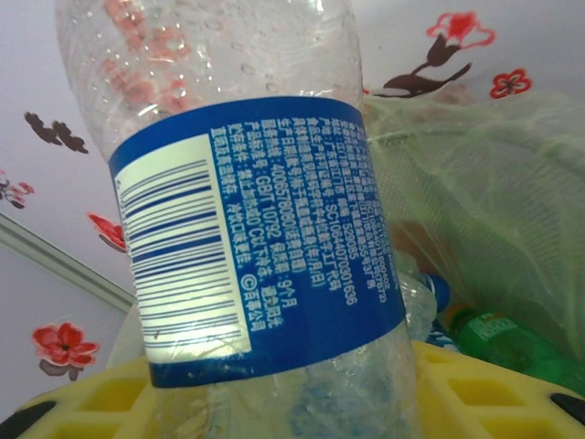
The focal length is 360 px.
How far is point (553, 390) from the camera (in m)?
0.06
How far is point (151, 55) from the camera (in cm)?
6.9
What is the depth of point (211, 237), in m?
0.06
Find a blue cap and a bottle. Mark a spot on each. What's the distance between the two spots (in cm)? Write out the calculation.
Blue cap: pixel (437, 283), depth: about 30.8 cm
Bottle: pixel (220, 105), depth: about 6.4 cm
Gap across the image: about 15.7 cm
Depth gap = 30.8 - 6.4 = 24.4 cm
Total distance = sqrt(gap across the image^2 + depth gap^2) = sqrt(15.7^2 + 24.4^2) = 29.0 cm
